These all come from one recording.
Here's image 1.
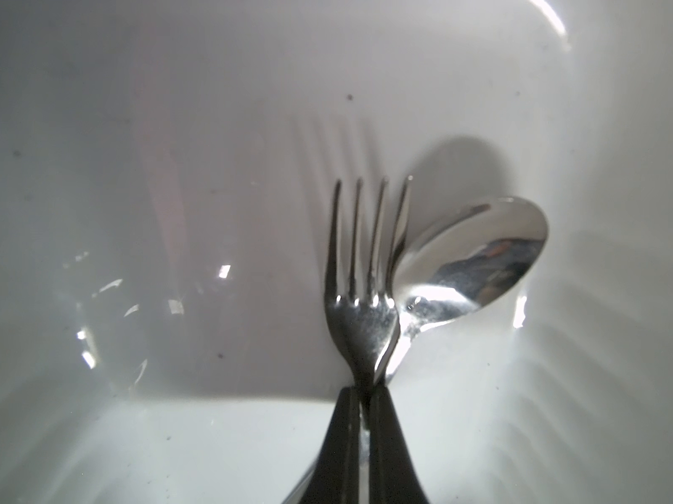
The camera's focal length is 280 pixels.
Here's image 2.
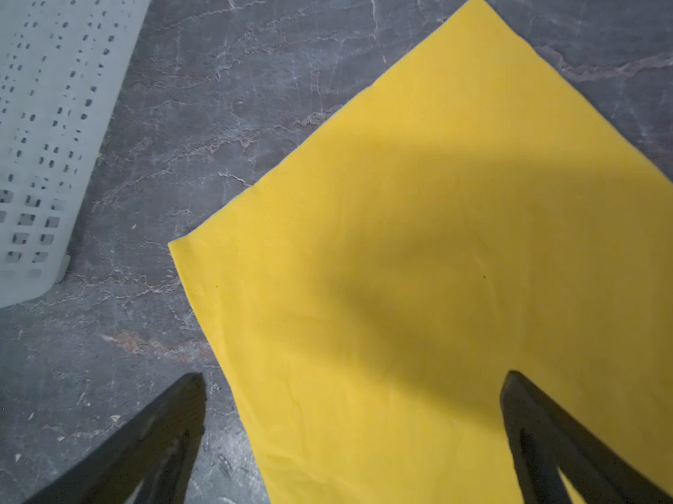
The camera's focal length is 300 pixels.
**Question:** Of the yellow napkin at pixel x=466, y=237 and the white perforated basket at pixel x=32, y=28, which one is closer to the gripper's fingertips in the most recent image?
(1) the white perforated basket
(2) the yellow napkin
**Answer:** (2)

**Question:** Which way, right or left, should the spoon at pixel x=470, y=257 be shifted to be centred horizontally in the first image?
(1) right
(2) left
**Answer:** (2)

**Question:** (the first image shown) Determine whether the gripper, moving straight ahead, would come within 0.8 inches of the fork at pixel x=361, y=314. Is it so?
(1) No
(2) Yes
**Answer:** (1)

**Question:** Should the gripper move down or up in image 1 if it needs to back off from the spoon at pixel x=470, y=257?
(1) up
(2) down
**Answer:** (2)

